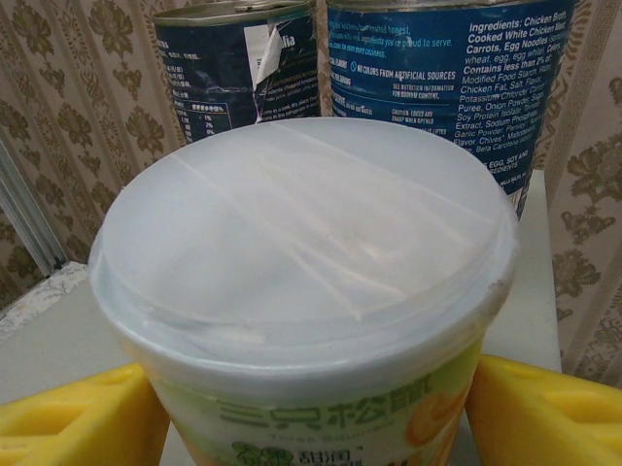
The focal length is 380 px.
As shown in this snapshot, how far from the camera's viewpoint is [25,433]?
2.51 inches

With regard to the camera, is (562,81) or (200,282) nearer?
(200,282)

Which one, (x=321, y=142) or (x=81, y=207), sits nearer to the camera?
(x=321, y=142)

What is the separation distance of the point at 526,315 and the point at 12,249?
0.92 metres

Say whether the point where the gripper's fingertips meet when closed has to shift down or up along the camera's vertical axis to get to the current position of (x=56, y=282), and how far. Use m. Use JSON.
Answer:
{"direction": "down", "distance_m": 0.063}

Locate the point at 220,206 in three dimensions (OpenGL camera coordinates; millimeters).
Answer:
(-18, 5, -71)

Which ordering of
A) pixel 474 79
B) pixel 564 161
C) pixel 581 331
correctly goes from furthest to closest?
pixel 581 331 > pixel 564 161 > pixel 474 79

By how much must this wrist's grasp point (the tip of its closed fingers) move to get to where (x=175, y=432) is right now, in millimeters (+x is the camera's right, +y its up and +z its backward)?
(-46, -29, -27)

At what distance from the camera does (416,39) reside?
109mm

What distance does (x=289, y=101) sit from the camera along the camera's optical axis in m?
0.17

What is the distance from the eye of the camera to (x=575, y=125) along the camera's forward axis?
352 millimetres

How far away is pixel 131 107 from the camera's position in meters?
0.53

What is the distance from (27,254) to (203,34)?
85.5 centimetres

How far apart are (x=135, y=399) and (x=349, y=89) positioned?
112 millimetres

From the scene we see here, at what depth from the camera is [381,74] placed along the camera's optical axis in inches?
4.71

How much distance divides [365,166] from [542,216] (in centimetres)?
17.1

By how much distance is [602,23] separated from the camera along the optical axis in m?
0.31

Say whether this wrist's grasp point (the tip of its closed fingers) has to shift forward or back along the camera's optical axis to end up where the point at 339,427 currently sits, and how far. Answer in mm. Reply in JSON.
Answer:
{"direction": "back", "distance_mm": 41}

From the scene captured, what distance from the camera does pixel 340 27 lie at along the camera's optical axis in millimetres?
126

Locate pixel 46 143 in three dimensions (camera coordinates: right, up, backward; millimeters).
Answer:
(-457, 153, -639)

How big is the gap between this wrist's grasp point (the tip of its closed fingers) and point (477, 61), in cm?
9.8

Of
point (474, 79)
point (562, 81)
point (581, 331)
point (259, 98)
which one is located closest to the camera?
point (474, 79)

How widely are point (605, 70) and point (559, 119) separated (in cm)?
5.0

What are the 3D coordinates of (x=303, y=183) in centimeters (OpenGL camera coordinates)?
(-0.2, 1.0, -7.4)

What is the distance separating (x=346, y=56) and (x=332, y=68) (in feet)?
0.04

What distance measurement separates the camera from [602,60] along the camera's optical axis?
1.046 ft

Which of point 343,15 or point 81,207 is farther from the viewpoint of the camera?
point 81,207
